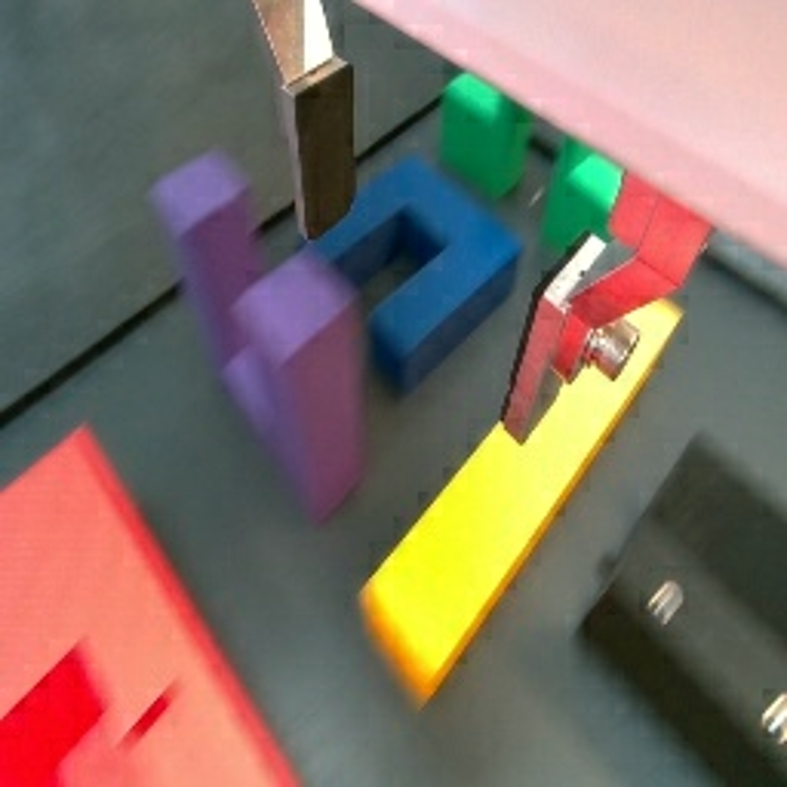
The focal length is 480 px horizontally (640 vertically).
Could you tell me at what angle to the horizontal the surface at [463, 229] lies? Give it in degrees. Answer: 1
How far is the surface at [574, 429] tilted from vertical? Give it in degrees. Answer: 90
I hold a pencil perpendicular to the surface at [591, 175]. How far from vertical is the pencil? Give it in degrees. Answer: 0
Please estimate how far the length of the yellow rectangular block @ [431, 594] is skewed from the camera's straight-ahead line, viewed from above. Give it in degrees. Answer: 44
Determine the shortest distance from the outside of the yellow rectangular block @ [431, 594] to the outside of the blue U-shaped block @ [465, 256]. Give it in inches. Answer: 2
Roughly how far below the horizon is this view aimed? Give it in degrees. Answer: 53
